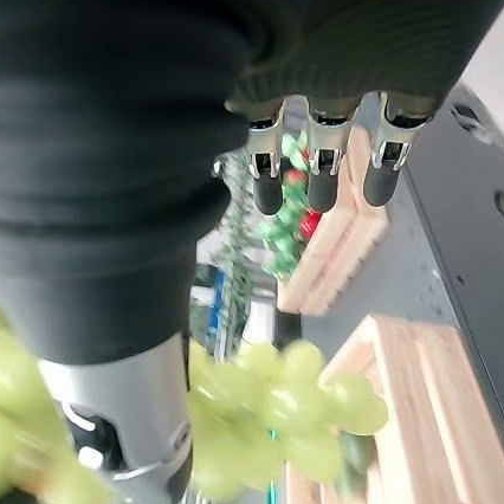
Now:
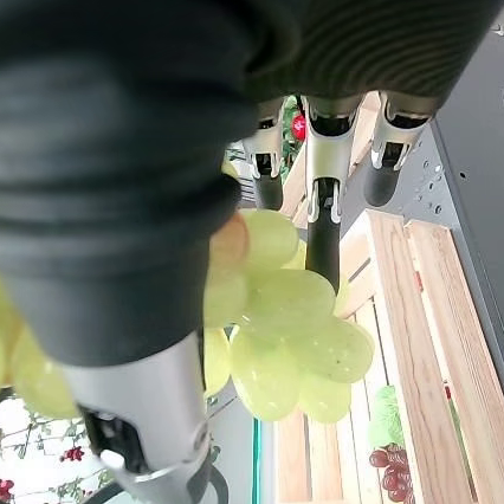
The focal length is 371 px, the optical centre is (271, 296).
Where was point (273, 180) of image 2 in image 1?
on the gripper
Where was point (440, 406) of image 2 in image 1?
out of view
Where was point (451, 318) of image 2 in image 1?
[463, 428]
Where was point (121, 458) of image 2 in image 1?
on the gripper
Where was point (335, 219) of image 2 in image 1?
moved
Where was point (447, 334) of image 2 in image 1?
[461, 446]
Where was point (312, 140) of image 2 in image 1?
moved
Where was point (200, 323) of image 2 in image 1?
on the gripper
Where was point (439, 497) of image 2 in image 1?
out of view
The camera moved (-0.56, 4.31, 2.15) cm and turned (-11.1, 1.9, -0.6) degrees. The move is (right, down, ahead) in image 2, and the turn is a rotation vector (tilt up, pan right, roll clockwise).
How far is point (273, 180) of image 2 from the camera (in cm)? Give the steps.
In image 1: it moves with the camera, so can't triangulate
Depth by eye ~ 18.3 cm
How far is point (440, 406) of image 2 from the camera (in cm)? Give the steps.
In image 1: out of view, so can't triangulate
Depth by eye ~ 38.5 cm
